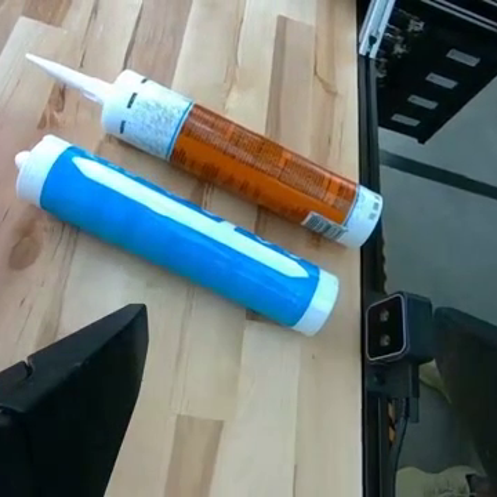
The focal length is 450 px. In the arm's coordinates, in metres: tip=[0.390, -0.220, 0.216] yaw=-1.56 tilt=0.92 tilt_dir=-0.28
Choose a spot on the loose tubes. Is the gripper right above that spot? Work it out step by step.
Loose tubes: at (177, 238)
Where the gripper would land: (159, 437)
Error right in the image ≈ -0.011 m (measured parallel to the ground, though from here the point appears right of the landing spot)
Error up in the image ≈ 0.115 m
Image right, in the arm's axes = (cos(yaw), sin(yaw)) = (cos(-1.56), sin(-1.56)) = (0.011, -1.000)
Image up, in the arm's axes = (-sin(yaw), cos(yaw)) = (1.000, 0.011)
Move = error right × image right + error up × image up = -0.011 × (0.011, -1.000) + 0.115 × (1.000, 0.011) = (0.115, 0.012) m
New position = tip + move = (0.390, -0.220) + (0.115, 0.012) = (0.505, -0.208) m
Length of the move = √(0.115² + 0.012²) = 0.116 m
Lined up (within 0.02 m)? 0.116 ≥ 0.02, so no
